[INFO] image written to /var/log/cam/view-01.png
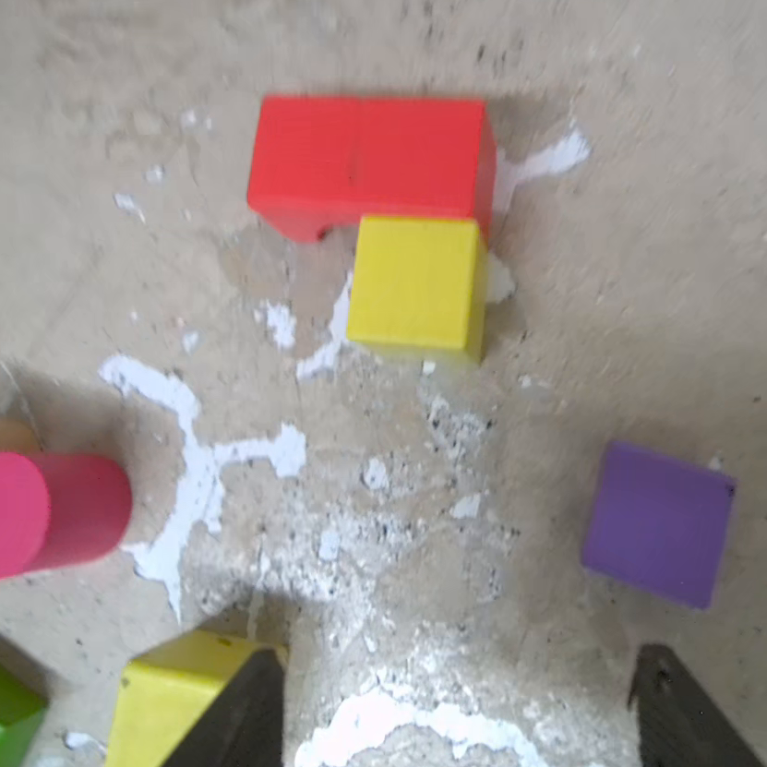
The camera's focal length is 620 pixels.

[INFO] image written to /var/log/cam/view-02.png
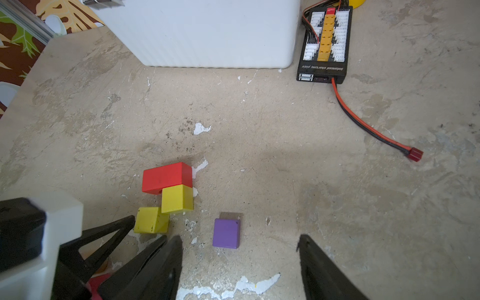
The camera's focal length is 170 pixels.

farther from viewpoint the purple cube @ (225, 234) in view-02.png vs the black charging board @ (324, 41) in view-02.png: The black charging board.
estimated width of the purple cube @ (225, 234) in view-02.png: 3.2 cm.
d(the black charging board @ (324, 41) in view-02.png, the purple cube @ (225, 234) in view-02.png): 29.5 cm.
